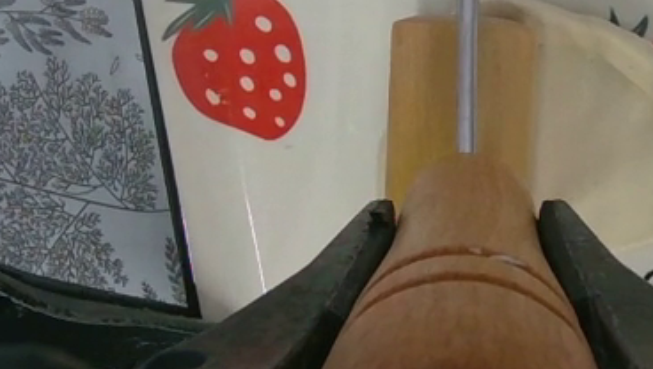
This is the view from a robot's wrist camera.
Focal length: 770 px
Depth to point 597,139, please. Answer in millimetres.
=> Roughly 218 millimetres from the viewpoint.
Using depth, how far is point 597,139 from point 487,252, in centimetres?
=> Around 13.0 centimetres.
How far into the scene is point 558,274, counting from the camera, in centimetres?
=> Somewhere near 11.1 centimetres.
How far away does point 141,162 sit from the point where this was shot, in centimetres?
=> That's 30.0 centimetres.
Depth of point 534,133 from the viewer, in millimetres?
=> Roughly 224 millimetres from the viewpoint.
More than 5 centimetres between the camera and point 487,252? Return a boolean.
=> True
